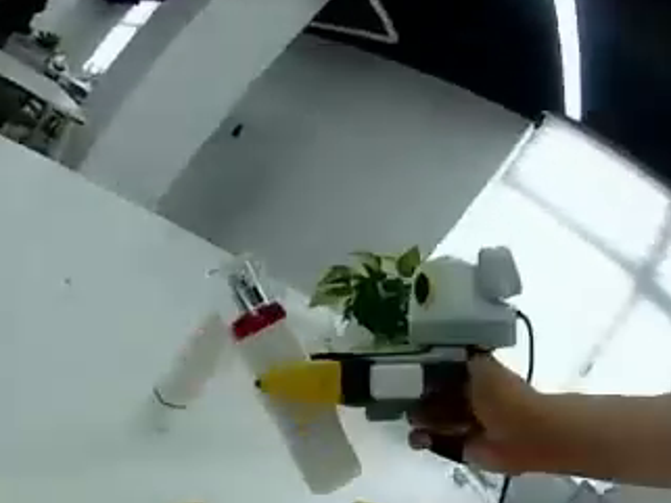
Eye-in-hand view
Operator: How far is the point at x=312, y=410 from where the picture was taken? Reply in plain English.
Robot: Along the camera's viewing axis, the point at x=312, y=410 is 0.260 metres out.
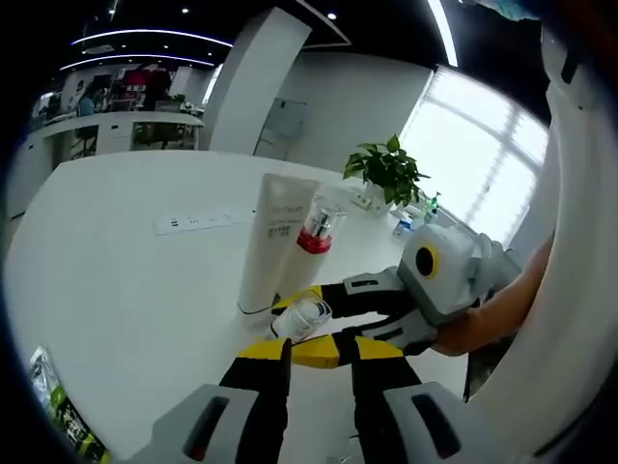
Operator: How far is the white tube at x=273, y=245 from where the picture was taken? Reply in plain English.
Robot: Along the camera's viewing axis, the white tube at x=273, y=245 is 0.171 metres out.
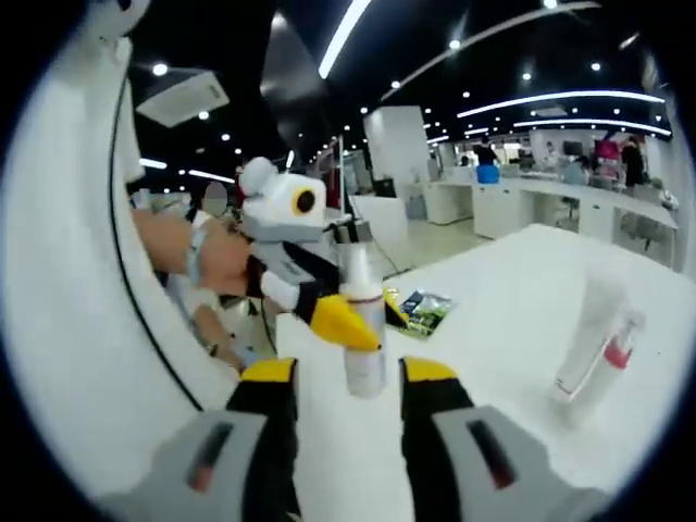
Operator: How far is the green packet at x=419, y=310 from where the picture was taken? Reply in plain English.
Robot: Along the camera's viewing axis, the green packet at x=419, y=310 is 0.474 metres out.
